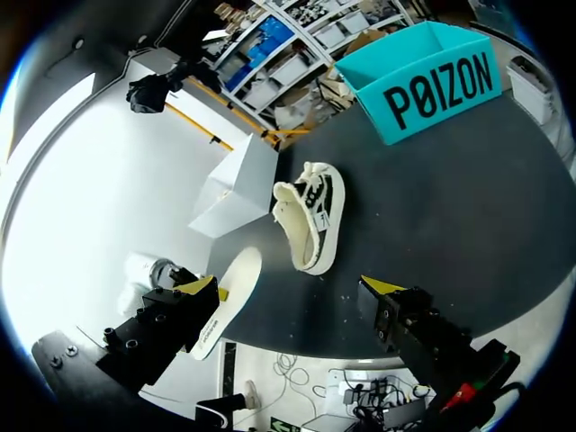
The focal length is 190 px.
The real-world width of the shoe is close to 14 cm.
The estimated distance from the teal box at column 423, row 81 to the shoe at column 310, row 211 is 35 cm.
